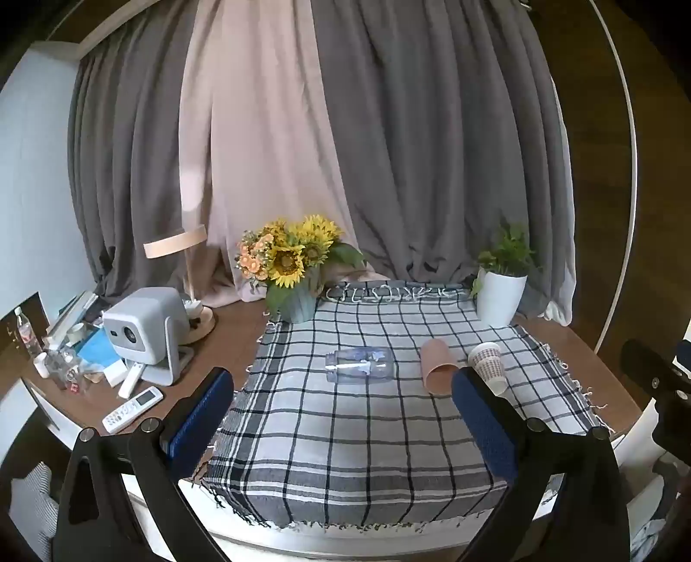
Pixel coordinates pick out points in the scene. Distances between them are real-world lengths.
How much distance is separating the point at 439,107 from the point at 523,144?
257mm

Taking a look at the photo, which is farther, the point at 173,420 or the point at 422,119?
the point at 422,119

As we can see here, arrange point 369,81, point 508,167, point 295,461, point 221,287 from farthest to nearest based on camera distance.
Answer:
point 221,287
point 508,167
point 369,81
point 295,461

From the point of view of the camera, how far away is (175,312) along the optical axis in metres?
0.50

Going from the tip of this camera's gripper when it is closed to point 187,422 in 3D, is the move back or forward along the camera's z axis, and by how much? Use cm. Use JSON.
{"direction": "back", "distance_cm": 6.0}

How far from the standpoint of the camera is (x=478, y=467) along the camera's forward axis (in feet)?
0.98

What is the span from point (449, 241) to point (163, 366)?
803mm

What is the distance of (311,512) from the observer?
0.28 m

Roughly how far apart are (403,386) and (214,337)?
503 mm

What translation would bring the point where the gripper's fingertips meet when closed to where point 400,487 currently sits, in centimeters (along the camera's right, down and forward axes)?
(8.2, 23.7, 16.1)

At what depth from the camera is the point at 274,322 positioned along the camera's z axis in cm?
71.7

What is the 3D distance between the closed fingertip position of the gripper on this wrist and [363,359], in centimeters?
35.4

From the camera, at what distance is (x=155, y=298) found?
0.46 meters

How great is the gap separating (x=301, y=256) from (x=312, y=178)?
0.26 meters

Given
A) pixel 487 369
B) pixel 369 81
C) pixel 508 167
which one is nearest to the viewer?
pixel 487 369

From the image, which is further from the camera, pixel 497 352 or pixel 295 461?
pixel 497 352

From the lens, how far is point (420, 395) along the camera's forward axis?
1.499ft

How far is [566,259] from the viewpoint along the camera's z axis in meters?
0.59

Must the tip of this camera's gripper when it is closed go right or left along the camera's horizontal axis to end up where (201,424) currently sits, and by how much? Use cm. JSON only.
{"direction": "left", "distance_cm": 5.1}

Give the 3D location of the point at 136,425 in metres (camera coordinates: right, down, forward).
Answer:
(-0.409, 0.262, 0.360)

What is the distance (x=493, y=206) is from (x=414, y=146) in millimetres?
283

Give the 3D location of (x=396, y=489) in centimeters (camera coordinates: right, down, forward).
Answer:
(7.5, 27.3, 29.0)

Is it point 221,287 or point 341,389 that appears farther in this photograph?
point 221,287

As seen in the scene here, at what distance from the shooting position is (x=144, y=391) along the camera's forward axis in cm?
42.7

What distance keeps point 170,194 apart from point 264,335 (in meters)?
0.56

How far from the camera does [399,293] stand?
808 millimetres

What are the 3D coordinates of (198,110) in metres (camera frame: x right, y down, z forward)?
(-0.422, -0.538, 0.558)
